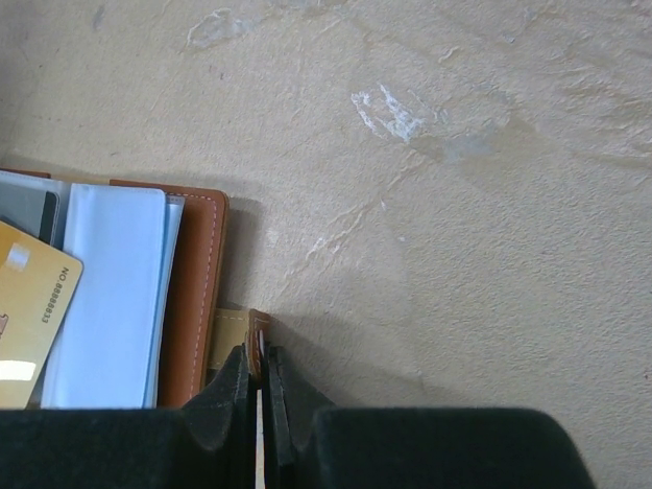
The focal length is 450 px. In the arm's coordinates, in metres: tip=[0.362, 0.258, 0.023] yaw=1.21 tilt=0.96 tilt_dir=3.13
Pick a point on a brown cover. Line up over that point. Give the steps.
Brown cover: pixel (192, 293)
Where the gripper would land: (272, 334)
Gap right in the image ≈ -0.025 m
Gap up in the image ≈ 0.014 m
Image right, in the arm's axes = (cos(yaw), sin(yaw)) = (cos(1.21), sin(1.21)) = (0.353, 0.936)
Image up, in the arm's axes = (-sin(yaw), cos(yaw)) = (-0.936, 0.353)
Move = gap right × image right + gap up × image up = -0.025 × (0.353, 0.936) + 0.014 × (-0.936, 0.353) = (-0.022, -0.018) m
Goal = tip + move = (0.362, 0.258) + (-0.022, -0.018) = (0.340, 0.240) m
Distance to move = √((-0.022)² + (-0.018)²) = 0.028 m
Lined up to begin with (within 0.02 m)? 0.028 ≥ 0.02, so no
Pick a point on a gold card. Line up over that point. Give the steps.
Gold card: pixel (10, 277)
Where the gripper would land: (272, 334)
Gap right in the image ≈ -0.106 m
Gap up in the image ≈ 0.020 m
Image right, in the arm's axes = (cos(yaw), sin(yaw)) = (cos(1.21), sin(1.21)) = (0.353, 0.936)
Image up, in the arm's axes = (-sin(yaw), cos(yaw)) = (-0.936, 0.353)
Move = gap right × image right + gap up × image up = -0.106 × (0.353, 0.936) + 0.020 × (-0.936, 0.353) = (-0.056, -0.092) m
Goal = tip + move = (0.362, 0.258) + (-0.056, -0.092) = (0.306, 0.166) m
Distance to move = √((-0.056)² + (-0.092)²) = 0.108 m
Lined up to begin with (within 0.02 m)? 0.108 ≥ 0.02, so no
